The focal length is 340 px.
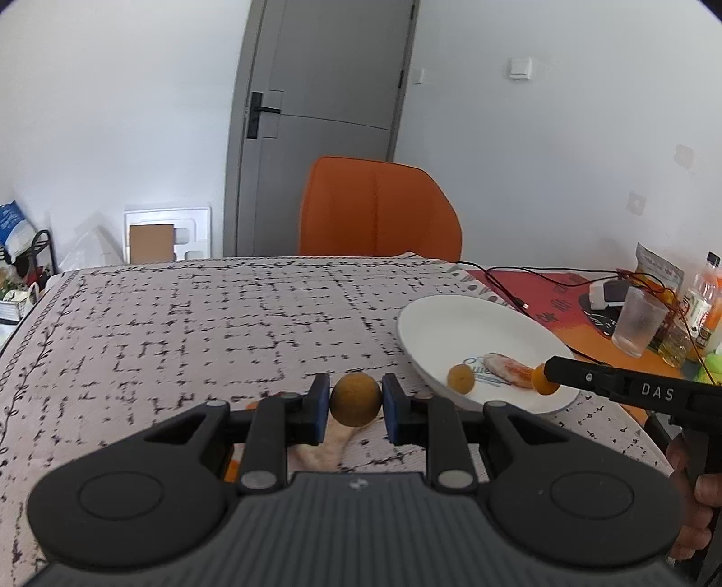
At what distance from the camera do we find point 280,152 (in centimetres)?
151.7

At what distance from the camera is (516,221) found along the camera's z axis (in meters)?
1.04

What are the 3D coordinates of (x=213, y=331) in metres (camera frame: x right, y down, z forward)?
(-0.148, 0.031, 0.320)

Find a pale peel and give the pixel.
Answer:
[331, 444]

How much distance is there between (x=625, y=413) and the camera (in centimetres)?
27.4

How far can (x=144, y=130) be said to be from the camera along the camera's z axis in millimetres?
1202

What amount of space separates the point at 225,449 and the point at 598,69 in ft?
3.81

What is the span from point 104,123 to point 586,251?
201.5cm

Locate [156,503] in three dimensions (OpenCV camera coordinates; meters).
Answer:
(-0.037, 0.037, 0.045)

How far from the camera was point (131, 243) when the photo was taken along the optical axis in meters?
1.36

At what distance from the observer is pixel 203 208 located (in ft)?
4.89

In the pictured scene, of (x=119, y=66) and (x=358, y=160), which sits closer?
(x=358, y=160)

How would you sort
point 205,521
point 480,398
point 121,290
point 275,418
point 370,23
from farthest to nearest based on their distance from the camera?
point 370,23 > point 121,290 > point 480,398 > point 275,418 > point 205,521

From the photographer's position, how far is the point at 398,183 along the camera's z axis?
87.0 cm

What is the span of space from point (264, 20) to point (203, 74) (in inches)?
15.66

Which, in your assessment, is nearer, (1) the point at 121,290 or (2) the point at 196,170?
(1) the point at 121,290

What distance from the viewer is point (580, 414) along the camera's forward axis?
28.6 cm

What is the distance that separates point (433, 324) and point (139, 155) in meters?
1.61
